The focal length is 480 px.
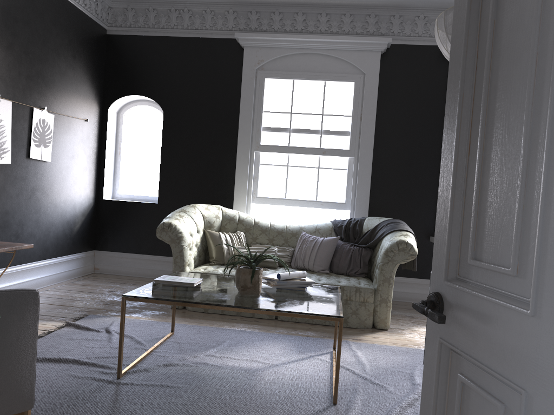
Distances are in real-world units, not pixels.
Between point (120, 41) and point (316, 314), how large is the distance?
558cm

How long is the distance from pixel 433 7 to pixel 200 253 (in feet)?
14.3

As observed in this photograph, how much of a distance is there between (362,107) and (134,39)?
11.1ft

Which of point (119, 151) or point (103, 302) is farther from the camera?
point (119, 151)

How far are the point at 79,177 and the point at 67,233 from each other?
78 cm

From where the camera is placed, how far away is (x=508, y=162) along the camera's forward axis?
1.15 metres

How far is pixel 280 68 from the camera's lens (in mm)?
6549

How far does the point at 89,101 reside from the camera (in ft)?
21.6

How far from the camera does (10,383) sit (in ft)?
6.68

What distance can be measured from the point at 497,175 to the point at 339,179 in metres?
5.40

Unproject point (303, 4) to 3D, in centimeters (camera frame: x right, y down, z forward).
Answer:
(35, -287, 644)

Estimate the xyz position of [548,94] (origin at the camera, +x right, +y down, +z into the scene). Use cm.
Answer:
(58, -26, 102)

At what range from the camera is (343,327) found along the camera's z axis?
4918 millimetres

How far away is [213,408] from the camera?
2827 millimetres

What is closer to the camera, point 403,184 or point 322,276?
point 322,276

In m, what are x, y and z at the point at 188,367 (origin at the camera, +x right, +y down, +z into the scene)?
(-0.64, 1.09, 3.47)

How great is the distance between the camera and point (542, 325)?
97 centimetres

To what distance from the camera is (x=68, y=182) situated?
621 cm

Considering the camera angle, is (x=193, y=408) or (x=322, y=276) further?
(x=322, y=276)

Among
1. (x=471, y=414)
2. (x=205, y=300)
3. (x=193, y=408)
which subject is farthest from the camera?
(x=205, y=300)

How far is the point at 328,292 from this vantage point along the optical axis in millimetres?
3748

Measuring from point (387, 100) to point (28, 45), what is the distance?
4398 millimetres

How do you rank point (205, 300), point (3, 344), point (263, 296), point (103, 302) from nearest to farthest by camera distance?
1. point (3, 344)
2. point (205, 300)
3. point (263, 296)
4. point (103, 302)
